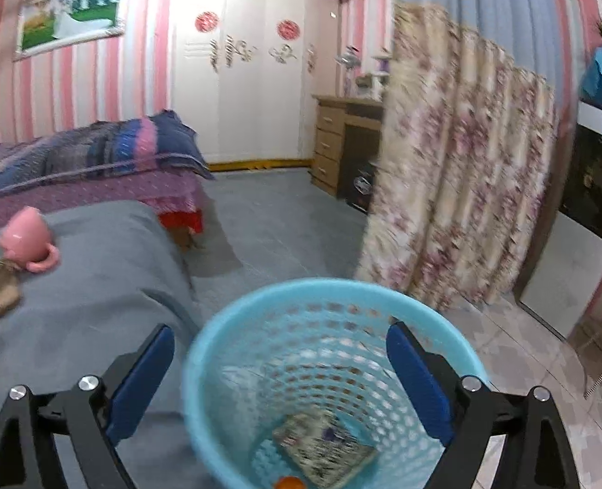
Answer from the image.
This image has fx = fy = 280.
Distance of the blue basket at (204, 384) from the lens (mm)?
It's roughly 185mm from the lens.

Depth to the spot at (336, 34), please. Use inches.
89.2in.

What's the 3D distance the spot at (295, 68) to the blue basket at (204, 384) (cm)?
Looks like 272.3cm.

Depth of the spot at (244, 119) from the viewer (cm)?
Around 231.9cm.

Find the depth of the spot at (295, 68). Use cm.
The camera is 228.4cm from the spot at (295, 68).

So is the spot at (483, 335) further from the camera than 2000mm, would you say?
No

